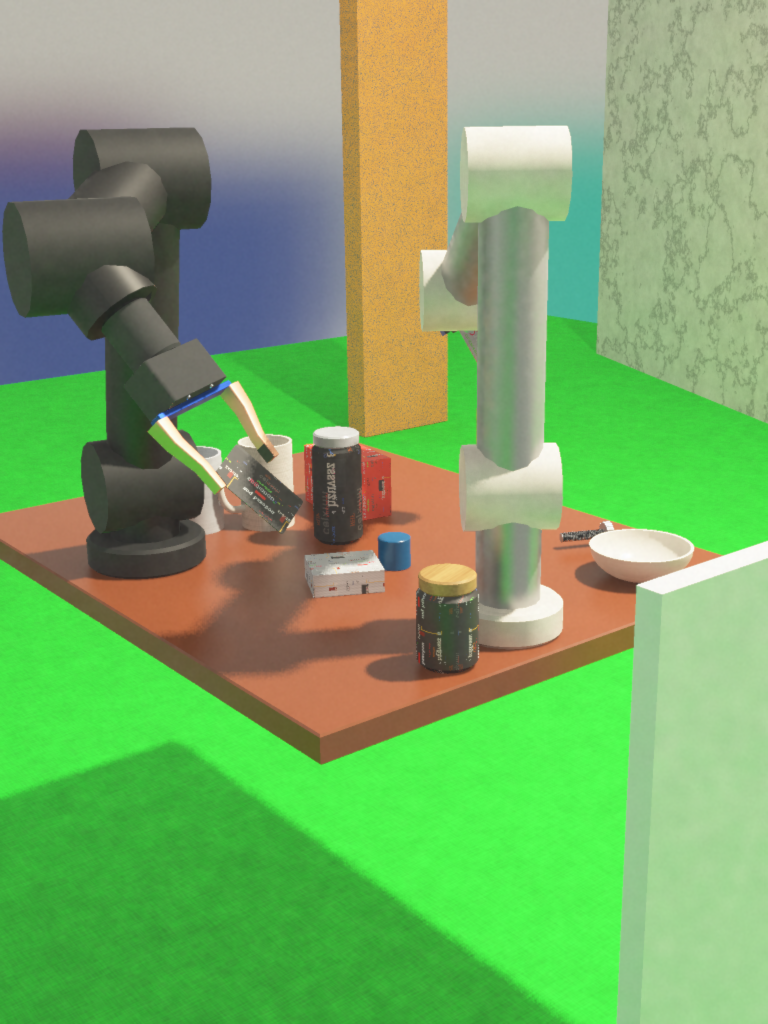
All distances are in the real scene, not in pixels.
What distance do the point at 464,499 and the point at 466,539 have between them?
1.154 feet

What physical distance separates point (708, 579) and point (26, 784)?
5.946 feet

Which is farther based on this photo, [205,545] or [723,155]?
[723,155]

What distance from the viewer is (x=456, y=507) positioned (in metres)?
1.77

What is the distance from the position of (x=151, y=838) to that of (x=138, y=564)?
2.678ft

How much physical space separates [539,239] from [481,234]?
0.06 m

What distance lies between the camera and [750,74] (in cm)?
476.5

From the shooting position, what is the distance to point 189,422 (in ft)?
16.46

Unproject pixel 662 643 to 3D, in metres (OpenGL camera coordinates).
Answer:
(0.167, -0.079, -0.785)

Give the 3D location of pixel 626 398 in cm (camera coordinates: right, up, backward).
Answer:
(98.4, 46.1, -531.4)

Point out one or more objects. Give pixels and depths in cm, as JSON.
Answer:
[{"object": "box", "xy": [344, 574], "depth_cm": 145.2}, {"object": "bowl", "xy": [640, 550], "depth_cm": 154.8}]

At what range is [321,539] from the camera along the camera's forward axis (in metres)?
1.63

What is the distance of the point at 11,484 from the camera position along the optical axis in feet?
13.85

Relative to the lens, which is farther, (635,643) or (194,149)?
(194,149)

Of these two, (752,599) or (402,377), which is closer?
(752,599)

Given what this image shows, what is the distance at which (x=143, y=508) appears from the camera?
1510 mm

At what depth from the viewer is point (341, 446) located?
5.207 feet

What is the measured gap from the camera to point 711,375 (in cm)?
523.8
